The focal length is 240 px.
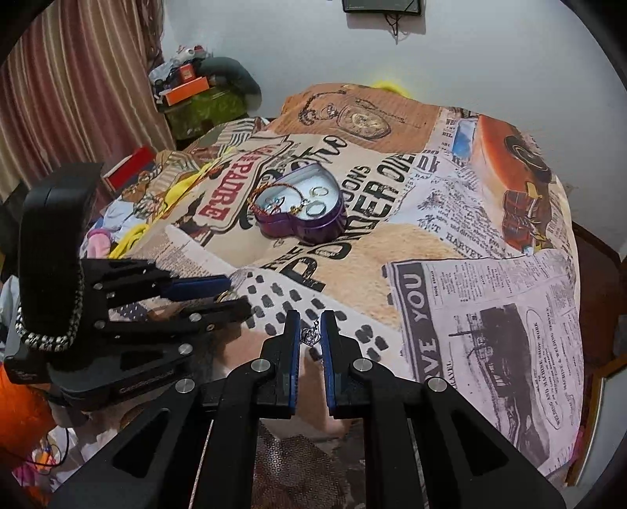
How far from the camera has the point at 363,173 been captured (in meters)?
0.30

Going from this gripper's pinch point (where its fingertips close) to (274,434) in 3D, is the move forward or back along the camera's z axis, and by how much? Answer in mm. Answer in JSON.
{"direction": "back", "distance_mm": 19}

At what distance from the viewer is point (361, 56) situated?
95.0 centimetres

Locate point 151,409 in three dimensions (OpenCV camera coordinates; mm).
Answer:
(-46, 45, 51)

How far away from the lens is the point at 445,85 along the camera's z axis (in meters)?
0.85

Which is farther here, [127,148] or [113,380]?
[127,148]

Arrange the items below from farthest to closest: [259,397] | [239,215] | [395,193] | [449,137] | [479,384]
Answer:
[449,137] > [239,215] > [395,193] > [479,384] > [259,397]

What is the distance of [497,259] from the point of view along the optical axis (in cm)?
20.7

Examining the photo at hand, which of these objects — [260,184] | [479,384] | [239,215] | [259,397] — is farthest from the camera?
[260,184]

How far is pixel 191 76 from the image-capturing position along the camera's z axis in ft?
3.42

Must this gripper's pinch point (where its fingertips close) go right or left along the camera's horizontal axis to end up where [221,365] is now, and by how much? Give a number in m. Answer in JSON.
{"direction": "left", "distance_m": 0.059}

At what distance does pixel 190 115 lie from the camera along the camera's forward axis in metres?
1.26

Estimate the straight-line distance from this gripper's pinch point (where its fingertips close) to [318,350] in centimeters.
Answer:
3.7

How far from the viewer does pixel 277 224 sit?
257mm

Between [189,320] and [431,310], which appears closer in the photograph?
[189,320]

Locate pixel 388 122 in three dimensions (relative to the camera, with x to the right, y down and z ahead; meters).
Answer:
(0.209, -0.345, 0.515)

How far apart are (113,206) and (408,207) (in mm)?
980

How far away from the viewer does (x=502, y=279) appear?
0.19m

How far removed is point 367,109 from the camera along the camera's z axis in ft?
1.74

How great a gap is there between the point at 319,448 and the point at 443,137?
2.180 feet

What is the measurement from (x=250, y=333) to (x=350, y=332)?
0.235 ft

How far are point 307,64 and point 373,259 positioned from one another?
1497 millimetres

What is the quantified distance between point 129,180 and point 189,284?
1.16 metres

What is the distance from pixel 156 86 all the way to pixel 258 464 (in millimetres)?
2021

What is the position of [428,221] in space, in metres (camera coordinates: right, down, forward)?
(0.125, -0.038, 0.222)

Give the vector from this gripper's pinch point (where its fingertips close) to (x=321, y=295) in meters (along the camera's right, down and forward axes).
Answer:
(0.011, -0.009, 0.054)

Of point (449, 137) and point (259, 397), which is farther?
point (449, 137)
